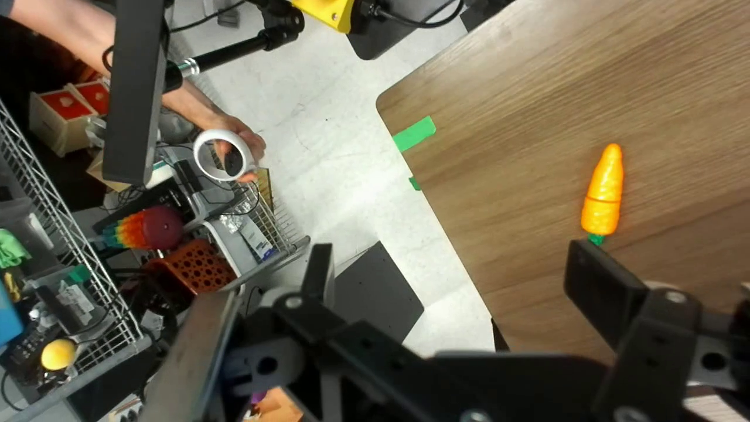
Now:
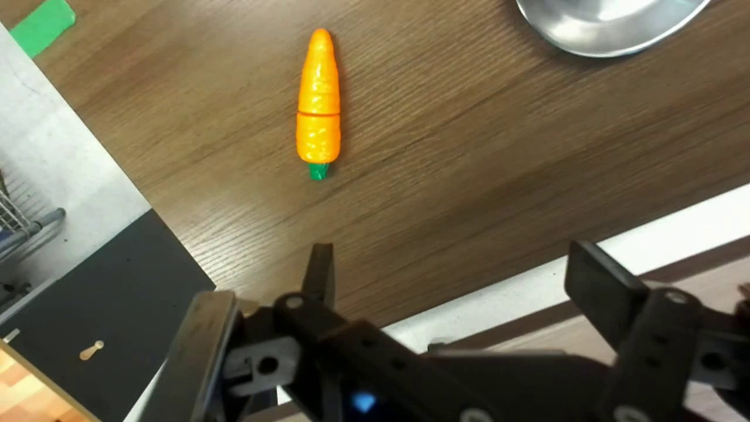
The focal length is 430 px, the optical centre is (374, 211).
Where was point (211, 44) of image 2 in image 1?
[524, 148]
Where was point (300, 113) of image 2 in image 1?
[588, 198]
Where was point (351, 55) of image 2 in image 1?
[633, 160]
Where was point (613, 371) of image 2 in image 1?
on the gripper
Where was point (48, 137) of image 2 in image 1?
[310, 182]
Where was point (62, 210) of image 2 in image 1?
[309, 237]
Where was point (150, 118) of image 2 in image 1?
[468, 192]
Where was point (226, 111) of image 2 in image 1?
[525, 191]
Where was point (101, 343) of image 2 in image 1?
hidden
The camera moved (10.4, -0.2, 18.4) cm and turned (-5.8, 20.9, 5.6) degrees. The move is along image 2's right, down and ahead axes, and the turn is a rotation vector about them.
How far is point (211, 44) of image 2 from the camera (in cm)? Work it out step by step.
In image 1: (524, 148)
Lens distortion: small
Corrected for the turn = (524, 148) rotated by (5.8, -20.9, -5.6) degrees = (354, 101)
Disparity in x = 354 - 211 = 143 px
Pixels from centre = 354 - 374 = -20 px
Depth = (focal length * move right - pixels from centre * move ahead) / disparity = (430 * 10.4 - (-20) * 18.4) / 143 = (4472 - (-368)) / 143 = 4840 / 143 = 33.8 cm
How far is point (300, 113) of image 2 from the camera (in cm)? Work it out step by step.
In image 1: (588, 198)
Lens distortion: small
Corrected for the turn = (588, 198) rotated by (5.8, -20.9, -5.6) degrees = (413, 146)
Disparity in x = 413 - 300 = 113 px
Pixels from centre = 413 - 374 = 39 px
Depth = (focal length * move right - pixels from centre * move ahead) / disparity = (430 * 10.4 - 39 * 18.4) / 113 = (4472 - 717.6) / 113 = 3754.4 / 113 = 33.2 cm
